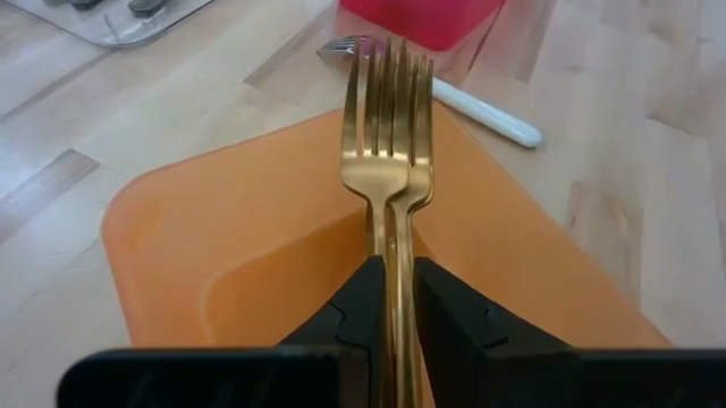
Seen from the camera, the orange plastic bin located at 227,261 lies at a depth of 172mm.
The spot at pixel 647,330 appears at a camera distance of 175mm.
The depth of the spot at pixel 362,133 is 135mm.
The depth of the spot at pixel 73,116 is 211mm.
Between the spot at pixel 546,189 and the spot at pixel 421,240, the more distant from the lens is the spot at pixel 546,189.
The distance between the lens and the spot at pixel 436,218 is 197mm.
